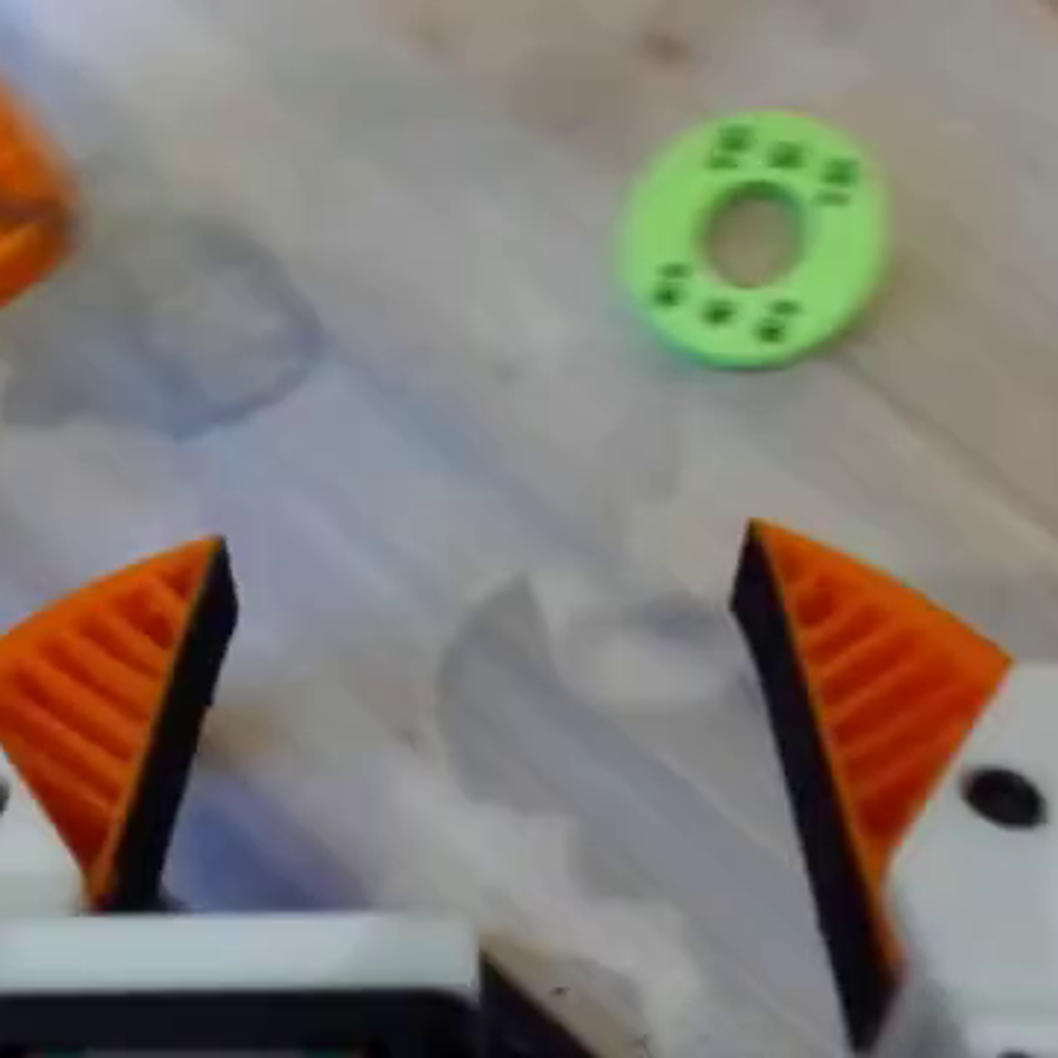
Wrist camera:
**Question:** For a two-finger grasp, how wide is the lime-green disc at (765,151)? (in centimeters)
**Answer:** 8.9 cm

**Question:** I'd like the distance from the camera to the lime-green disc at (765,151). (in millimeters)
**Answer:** 372 mm

